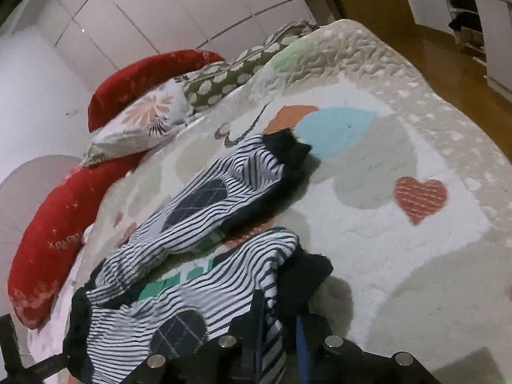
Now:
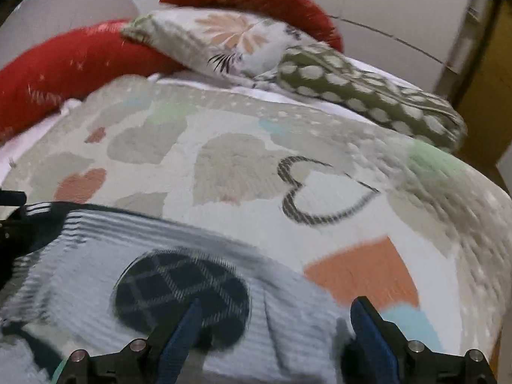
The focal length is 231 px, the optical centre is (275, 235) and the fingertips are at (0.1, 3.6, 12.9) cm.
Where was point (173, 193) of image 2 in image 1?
[172, 191]
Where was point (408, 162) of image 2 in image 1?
[276, 71]
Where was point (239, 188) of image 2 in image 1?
[202, 160]
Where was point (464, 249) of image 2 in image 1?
[346, 69]
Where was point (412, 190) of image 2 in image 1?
[292, 79]
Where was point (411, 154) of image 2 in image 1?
[274, 65]
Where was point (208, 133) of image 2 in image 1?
[174, 159]
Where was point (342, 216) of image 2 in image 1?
[255, 122]
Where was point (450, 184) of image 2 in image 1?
[303, 54]
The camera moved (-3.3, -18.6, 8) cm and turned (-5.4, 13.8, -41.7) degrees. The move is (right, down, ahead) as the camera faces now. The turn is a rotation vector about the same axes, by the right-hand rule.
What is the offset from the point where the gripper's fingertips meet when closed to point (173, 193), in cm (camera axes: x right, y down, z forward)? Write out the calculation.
In image 1: (172, 191)
Lens distortion: too large to triangulate
Estimated depth ≈ 22.5 cm
Right of the camera ≈ -10.8 cm
Down from the camera ≈ -4.5 cm
Offset = (right, down, depth) - fingertips = (-10.8, -4.5, 22.5) - (0.1, 3.6, 12.9) = (-10.9, -8.1, 9.6) cm
Is that point where the fingertips would close? no
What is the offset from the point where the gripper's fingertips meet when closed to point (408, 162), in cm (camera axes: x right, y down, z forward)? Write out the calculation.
In image 1: (276, 71)
Lens distortion: too large to triangulate
Estimated depth ≈ 25.4 cm
Right of the camera ≈ 17.2 cm
Down from the camera ≈ -9.6 cm
Offset = (right, down, depth) - fingertips = (17.2, -9.6, 25.4) - (0.1, 3.6, 12.9) = (17.1, -13.2, 12.5) cm
Is that point where the fingertips would close? no
